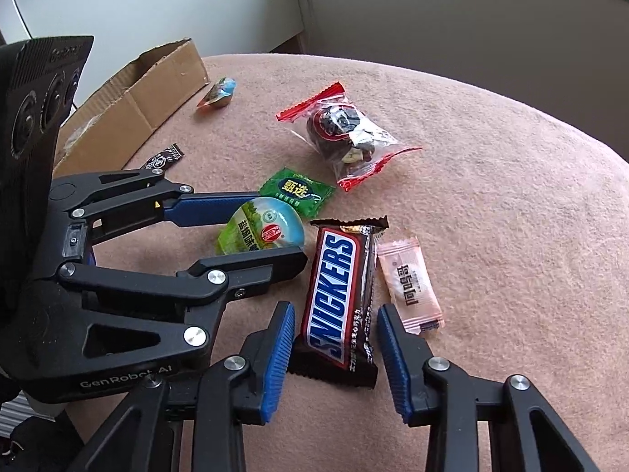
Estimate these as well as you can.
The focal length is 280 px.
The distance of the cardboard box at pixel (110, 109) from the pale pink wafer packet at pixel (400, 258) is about 11 inches.
